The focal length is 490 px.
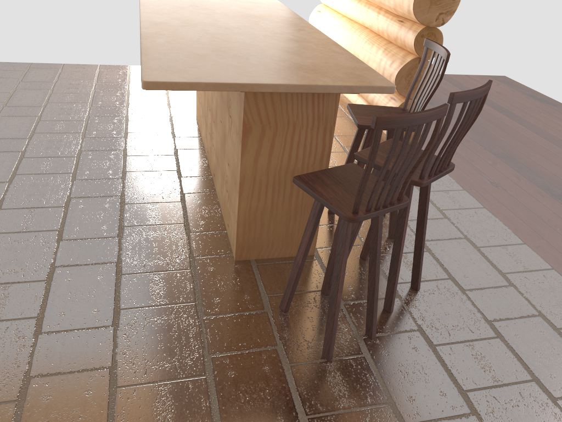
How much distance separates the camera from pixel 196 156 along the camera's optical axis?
436cm

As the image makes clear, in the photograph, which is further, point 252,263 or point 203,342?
point 252,263

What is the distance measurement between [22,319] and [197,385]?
101 centimetres

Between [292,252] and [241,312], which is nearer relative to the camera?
[241,312]

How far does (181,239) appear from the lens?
3257mm

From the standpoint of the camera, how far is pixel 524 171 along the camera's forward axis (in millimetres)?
4758

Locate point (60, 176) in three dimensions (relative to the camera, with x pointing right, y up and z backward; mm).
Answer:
(-1728, 269, -3817)

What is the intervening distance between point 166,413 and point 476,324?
70.3 inches

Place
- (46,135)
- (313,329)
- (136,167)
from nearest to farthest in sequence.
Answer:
(313,329) < (136,167) < (46,135)

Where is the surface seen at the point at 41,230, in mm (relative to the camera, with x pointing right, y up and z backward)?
(-1569, -128, -3194)

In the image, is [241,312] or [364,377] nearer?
[364,377]

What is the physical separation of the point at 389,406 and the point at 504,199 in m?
2.61

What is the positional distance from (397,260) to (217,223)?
1349 millimetres

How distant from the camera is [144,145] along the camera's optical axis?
4443 millimetres

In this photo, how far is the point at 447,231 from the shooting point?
12.0 feet

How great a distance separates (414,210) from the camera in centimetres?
389

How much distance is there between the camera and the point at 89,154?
13.7ft

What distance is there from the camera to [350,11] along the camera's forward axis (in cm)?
585

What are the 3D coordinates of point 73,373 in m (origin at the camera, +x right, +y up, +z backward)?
(-0.97, -0.76, -2.27)

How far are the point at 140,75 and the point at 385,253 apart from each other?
4331 mm

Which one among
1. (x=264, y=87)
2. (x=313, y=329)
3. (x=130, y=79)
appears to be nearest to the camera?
(x=264, y=87)

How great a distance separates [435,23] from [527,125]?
7.76 ft

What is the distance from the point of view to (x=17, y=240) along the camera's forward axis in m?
3.07
